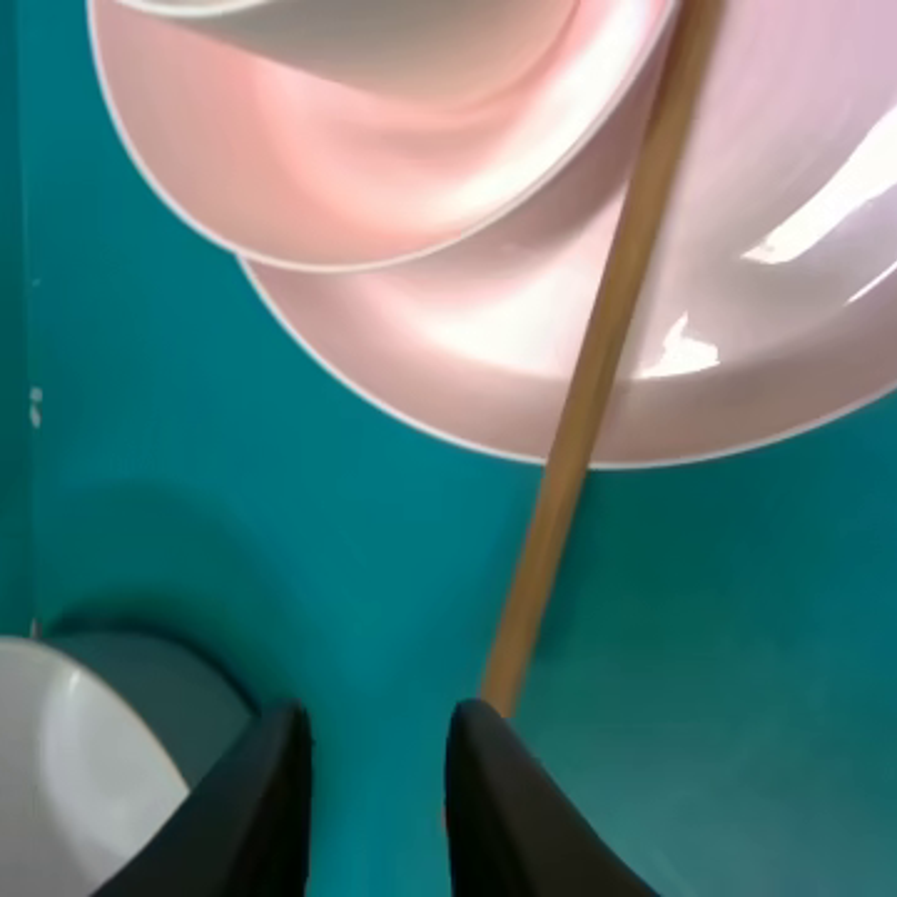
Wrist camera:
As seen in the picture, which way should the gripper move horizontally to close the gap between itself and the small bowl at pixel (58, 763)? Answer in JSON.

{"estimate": "left"}

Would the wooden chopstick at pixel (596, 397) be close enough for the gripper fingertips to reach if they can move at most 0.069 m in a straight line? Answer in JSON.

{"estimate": false}

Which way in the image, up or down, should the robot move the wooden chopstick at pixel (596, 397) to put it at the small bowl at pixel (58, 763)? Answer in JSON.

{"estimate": "down"}

